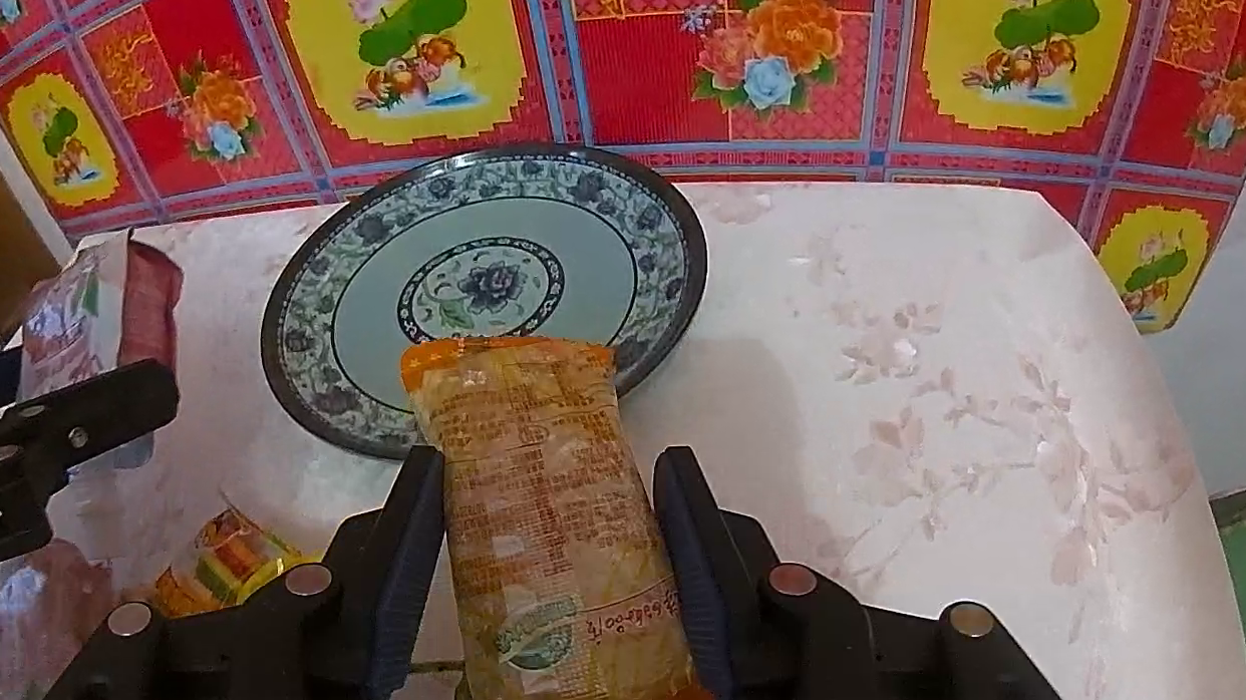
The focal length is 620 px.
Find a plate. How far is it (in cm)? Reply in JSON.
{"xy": [545, 240], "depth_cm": 26.1}
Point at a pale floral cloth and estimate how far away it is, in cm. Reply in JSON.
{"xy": [918, 380], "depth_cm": 17.6}
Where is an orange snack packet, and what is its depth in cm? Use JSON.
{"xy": [579, 660], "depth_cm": 8.8}
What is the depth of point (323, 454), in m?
0.201
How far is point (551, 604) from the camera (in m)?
0.094
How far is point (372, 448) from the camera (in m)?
0.178
